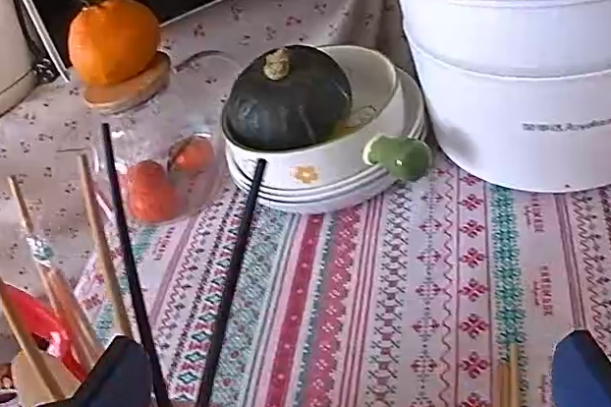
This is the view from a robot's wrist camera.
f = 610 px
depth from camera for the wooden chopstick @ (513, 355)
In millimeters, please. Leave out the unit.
353
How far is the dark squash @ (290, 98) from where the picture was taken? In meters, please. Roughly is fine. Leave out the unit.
0.45
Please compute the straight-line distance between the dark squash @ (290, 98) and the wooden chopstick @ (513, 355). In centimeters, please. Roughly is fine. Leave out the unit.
24
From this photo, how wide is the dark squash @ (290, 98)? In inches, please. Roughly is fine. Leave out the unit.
4
